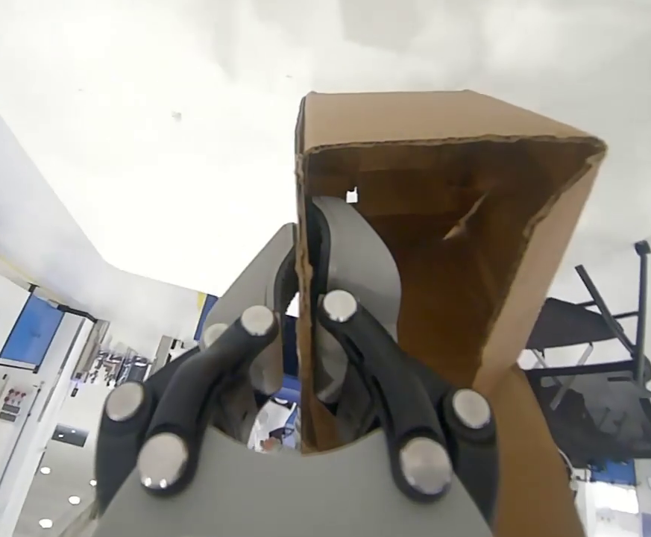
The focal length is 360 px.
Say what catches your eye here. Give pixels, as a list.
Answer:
- carton [450,230]

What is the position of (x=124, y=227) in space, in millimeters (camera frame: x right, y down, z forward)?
(-274, -55, 466)

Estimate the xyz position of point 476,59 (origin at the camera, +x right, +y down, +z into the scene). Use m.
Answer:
(0.082, -0.110, 0.183)

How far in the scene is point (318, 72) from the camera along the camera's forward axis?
0.666ft

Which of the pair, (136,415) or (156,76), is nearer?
(136,415)

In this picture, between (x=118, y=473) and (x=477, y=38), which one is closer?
(x=118, y=473)

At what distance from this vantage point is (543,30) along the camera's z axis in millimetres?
165

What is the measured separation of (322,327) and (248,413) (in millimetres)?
27

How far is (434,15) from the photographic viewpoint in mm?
164

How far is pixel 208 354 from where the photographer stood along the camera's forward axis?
7.9 cm

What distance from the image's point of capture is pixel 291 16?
0.564 feet

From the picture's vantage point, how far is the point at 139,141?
11.30 inches

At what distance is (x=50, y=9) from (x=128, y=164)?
158 mm

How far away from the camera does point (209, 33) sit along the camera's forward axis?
0.606ft

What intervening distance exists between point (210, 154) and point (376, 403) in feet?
0.88

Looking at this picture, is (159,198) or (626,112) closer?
(626,112)

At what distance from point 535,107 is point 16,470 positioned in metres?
5.97

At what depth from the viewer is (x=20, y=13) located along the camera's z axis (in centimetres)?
18.0
